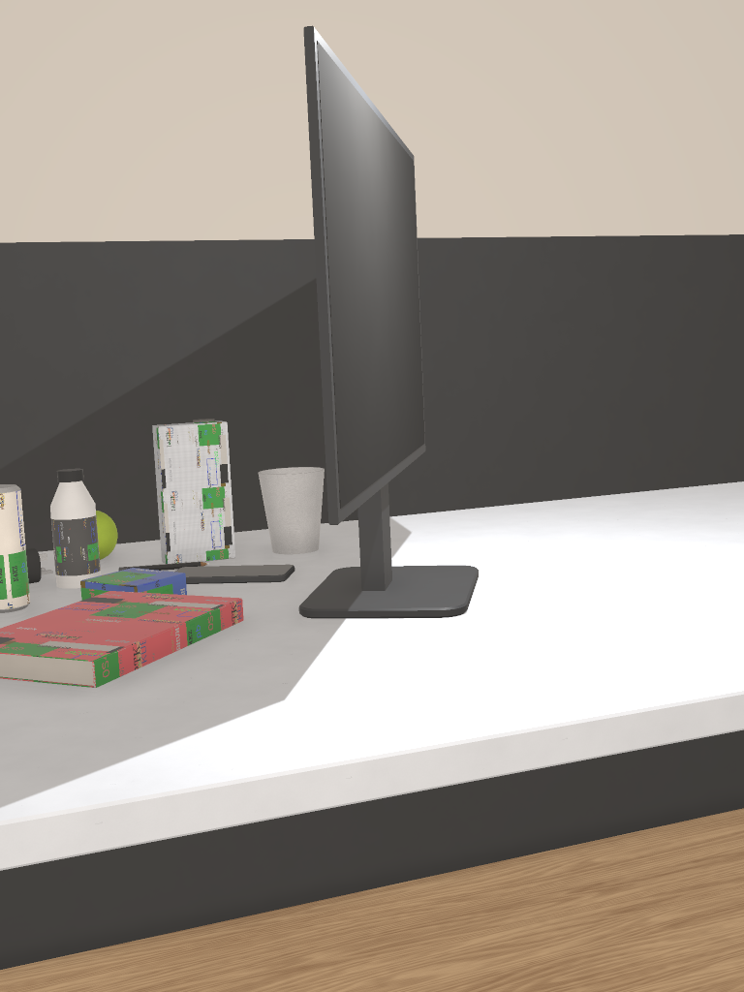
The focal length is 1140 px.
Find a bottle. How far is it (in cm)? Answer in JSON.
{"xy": [74, 531], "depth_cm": 133.2}
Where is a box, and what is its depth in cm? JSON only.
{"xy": [194, 491], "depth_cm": 146.1}
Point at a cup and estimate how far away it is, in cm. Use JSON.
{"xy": [293, 508], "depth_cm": 148.5}
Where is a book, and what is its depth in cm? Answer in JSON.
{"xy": [109, 635], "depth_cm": 100.5}
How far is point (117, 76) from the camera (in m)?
3.932
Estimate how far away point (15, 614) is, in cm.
121.4
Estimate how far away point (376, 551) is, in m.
1.196
